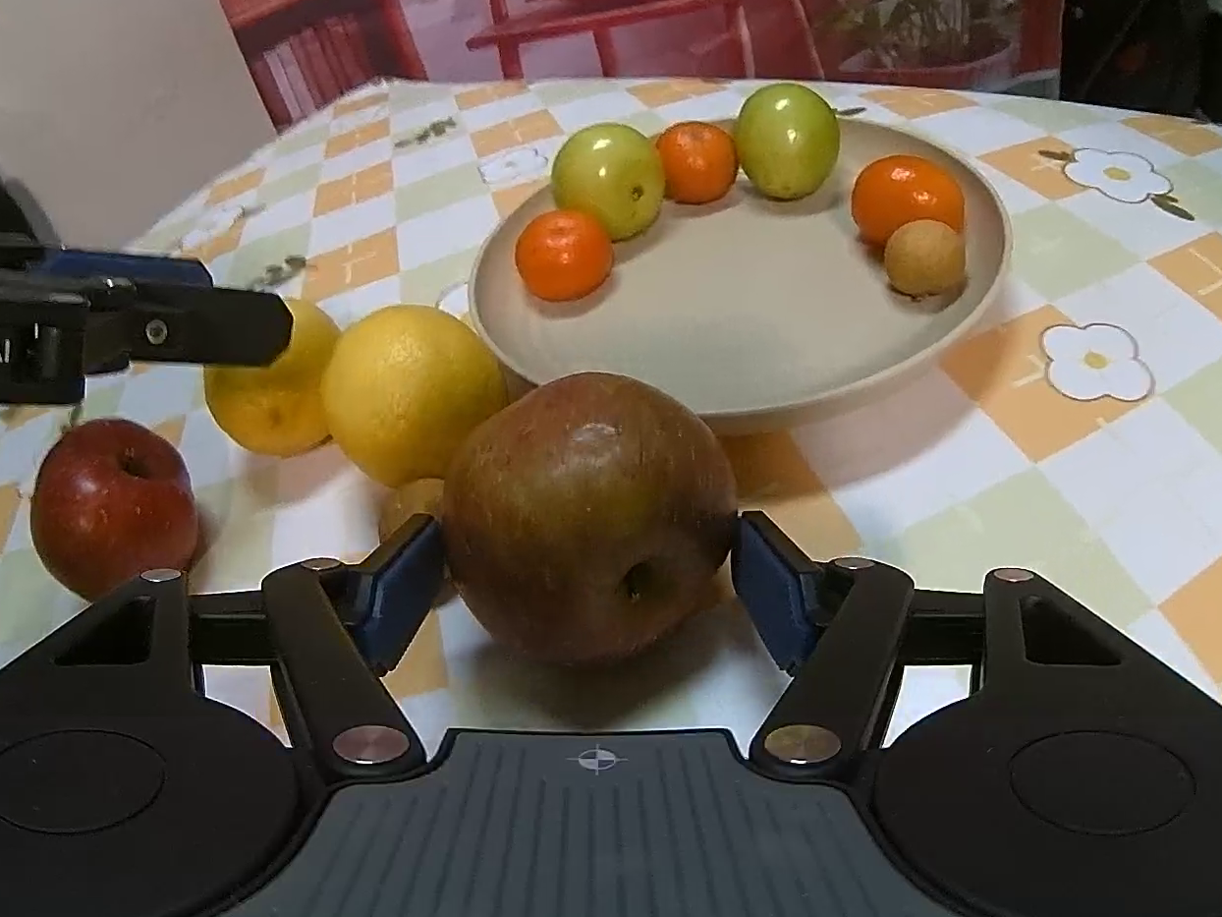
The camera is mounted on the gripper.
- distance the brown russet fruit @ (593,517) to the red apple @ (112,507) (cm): 16
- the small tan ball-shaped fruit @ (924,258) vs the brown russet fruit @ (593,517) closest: brown russet fruit
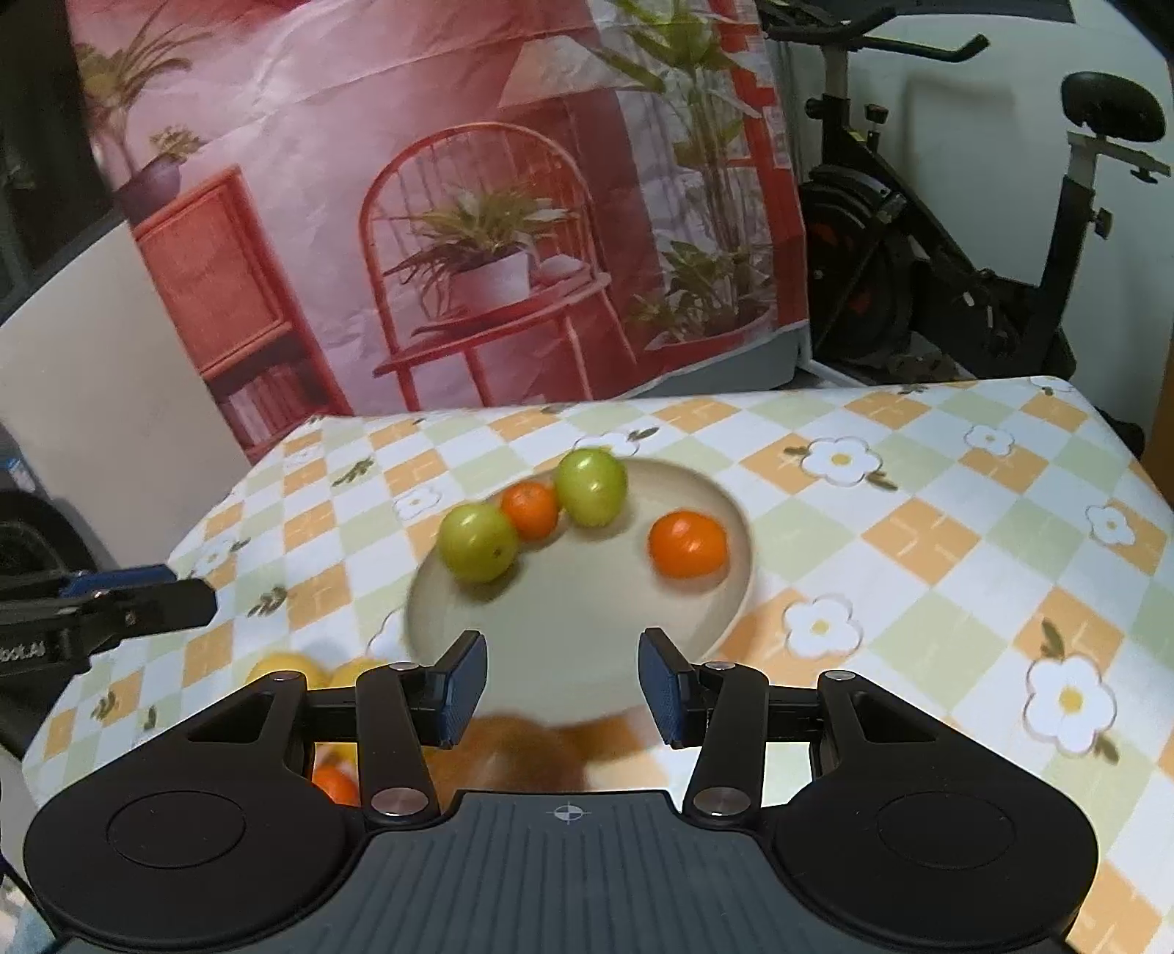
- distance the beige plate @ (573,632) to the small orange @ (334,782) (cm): 15
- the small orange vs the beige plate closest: small orange
